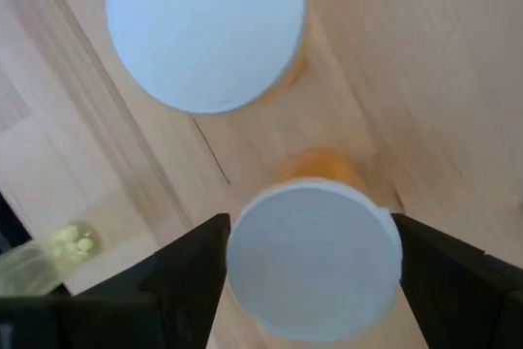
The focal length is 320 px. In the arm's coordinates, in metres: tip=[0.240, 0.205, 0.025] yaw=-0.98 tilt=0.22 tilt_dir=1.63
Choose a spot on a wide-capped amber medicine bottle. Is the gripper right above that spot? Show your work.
Wide-capped amber medicine bottle: at (314, 262)
Going straight down, the gripper lands at: (318, 228)
Error right in the image ≈ 0.002 m
Error up in the image ≈ 0.005 m, after correcting for the viewing angle (in raw pixels, the point is below the landing spot)
Image right, in the arm's axes = (cos(yaw), sin(yaw)) = (cos(-0.98), sin(-0.98)) = (0.557, -0.830)
Image up, in the arm's axes = (-sin(yaw), cos(yaw)) = (0.830, 0.557)
Move = error right × image right + error up × image up = 0.002 × (0.557, -0.830) + 0.005 × (0.830, 0.557) = (0.005, 0.001) m
Target = tip + move = (0.240, 0.205) + (0.005, 0.001) = (0.245, 0.206) m
Length of the move = √(0.005² + 0.001²) = 0.005 m
Lined up (within 0.02 m)? 0.005 < 0.02, so yes
